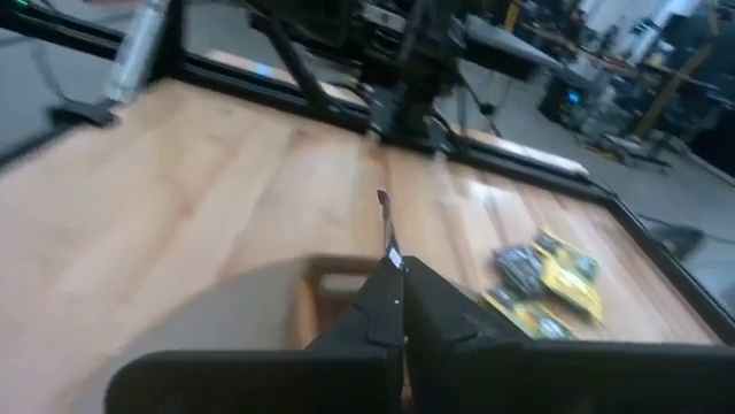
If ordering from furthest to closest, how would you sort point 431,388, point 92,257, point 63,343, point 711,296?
point 711,296 > point 92,257 > point 63,343 > point 431,388

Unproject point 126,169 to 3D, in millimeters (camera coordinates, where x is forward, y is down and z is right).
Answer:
(349, -37, -224)

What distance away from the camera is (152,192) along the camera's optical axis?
1.092ft

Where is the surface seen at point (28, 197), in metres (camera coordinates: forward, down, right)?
(0.289, -0.010, -0.264)

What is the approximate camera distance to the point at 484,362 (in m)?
0.051

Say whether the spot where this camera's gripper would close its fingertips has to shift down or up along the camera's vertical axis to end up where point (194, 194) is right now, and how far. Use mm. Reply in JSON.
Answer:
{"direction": "up", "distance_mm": 32}

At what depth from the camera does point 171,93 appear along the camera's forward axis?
0.495 m

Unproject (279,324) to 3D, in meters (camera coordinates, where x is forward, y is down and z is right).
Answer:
(0.262, 0.081, -0.060)

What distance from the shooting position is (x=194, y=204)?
1.105ft

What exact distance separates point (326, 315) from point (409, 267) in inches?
7.11

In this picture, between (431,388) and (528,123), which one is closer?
(431,388)

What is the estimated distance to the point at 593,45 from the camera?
14.376 feet

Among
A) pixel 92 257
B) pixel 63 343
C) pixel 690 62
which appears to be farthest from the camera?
pixel 690 62

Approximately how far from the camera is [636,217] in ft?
1.876

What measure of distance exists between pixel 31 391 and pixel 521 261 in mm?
402

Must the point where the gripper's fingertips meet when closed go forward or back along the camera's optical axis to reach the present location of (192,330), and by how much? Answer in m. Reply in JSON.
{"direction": "forward", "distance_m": 0.131}

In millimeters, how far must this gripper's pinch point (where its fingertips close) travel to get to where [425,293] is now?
30

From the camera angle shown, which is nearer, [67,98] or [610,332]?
[610,332]

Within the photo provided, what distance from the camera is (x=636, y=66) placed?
3992 mm

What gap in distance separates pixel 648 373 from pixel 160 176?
15.38 inches

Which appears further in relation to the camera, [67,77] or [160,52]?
[160,52]

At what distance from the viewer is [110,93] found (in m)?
0.444

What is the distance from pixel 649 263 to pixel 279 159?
511 millimetres

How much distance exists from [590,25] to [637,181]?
81.22 inches

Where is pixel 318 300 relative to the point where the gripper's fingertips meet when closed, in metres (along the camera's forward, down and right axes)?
(0.142, 0.043, -0.042)

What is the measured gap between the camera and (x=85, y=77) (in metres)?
0.461

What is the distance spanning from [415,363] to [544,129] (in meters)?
4.591
